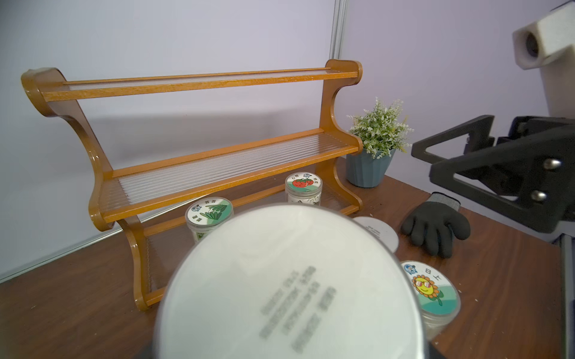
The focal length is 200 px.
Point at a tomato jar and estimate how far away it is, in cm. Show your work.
Pixel: (302, 182)
Edge pixels: (285, 185), (321, 189)
Apparent span = sqrt((321 - 285)^2 + (189 - 185)^2) = 36 px
Physical span: about 7.9 cm
Distance from the camera = focal length * physical span / apparent span = 200 * 7.9 / 36 = 43.9 cm
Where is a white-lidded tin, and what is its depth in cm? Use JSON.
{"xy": [438, 296], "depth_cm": 26.1}
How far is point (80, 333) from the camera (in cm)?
30.9
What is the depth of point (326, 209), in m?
0.082
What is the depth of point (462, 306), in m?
0.342
